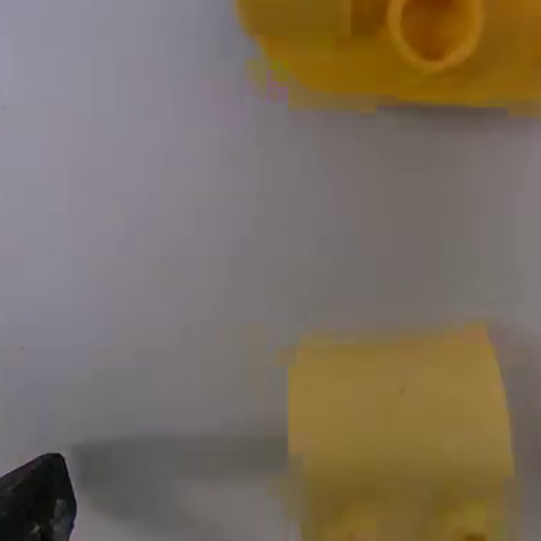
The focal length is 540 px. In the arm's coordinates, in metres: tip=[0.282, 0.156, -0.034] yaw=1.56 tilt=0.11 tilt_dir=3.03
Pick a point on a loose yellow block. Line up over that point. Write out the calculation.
Loose yellow block: at (400, 409)
Where the gripper would land: (338, 482)
Offset right in the picture ≈ 0.009 m
Offset up in the picture ≈ 0.023 m
Picture right, in the arm's axes = (cos(yaw), sin(yaw)) = (cos(1.56), sin(1.56)) = (0.011, 1.000)
Picture up, in the arm's axes = (-sin(yaw), cos(yaw)) = (-1.000, 0.011)
Move = offset right × picture right + offset up × picture up = 0.009 × (0.011, 1.000) + 0.023 × (-1.000, 0.011) = (-0.023, 0.009) m
Target = tip + move = (0.282, 0.156) + (-0.023, 0.009) = (0.259, 0.165) m
Length of the move = √((-0.023)² + 0.009²) = 0.025 m
Lined up already (within 0.02 m)? 0.025 ≥ 0.02, so no
